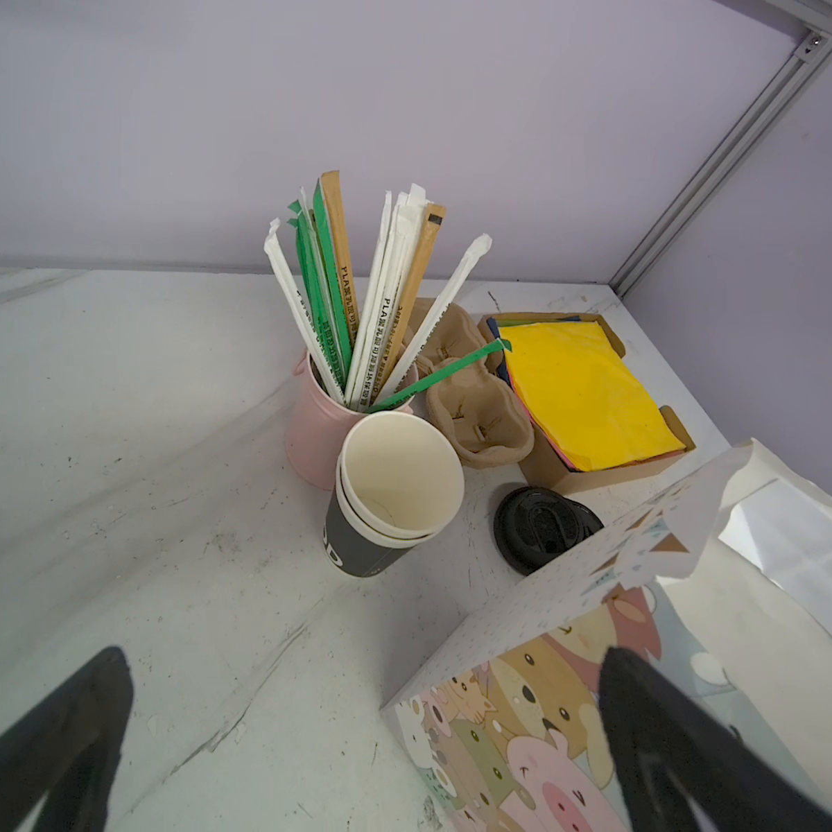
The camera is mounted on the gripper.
lateral offset of the black lid from the gripper fingers (millimetres)? A rough figure will do. Return JSON. Count left as positive.
Answer: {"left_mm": -164}
Checking: how far is the cardboard box at pixel x=543, y=466 from my camera right now (millimetres)? A rough figure will do. Return JSON.
Answer: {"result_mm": 488}
Along the gripper's forward direction, how far do the fingertips have left to the black lid (millimetres)? A rough figure will do. Return JSON.
Answer: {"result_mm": 292}
The gripper needs to line up with the cardboard box at pixel x=543, y=466; what side-to-side move does that take (millimetres)? A rough figure will do. Return JSON. Positive means left.
Answer: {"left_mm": -178}
